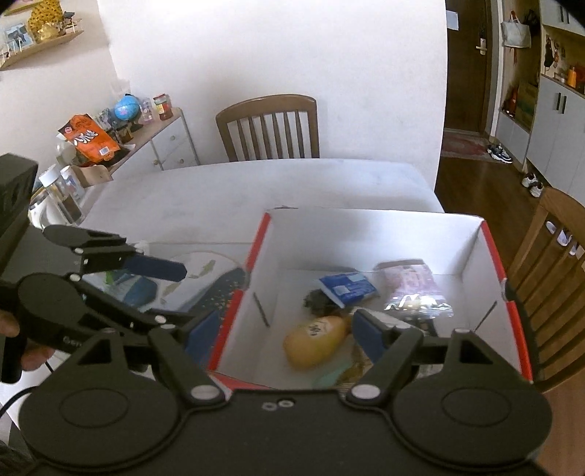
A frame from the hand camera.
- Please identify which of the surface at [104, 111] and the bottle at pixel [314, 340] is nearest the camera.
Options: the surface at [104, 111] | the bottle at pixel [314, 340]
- the bottle at pixel [314, 340]
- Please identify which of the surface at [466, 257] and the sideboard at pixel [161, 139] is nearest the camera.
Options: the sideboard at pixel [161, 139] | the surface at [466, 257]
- the surface at [466, 257]
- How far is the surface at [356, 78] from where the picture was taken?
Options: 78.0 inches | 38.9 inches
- 38.9 inches
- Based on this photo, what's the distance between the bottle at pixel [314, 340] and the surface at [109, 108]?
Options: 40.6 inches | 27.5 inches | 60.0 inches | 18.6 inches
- 60.0 inches
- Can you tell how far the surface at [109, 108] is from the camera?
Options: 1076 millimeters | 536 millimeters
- 1076 millimeters
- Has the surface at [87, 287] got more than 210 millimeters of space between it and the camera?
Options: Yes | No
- No
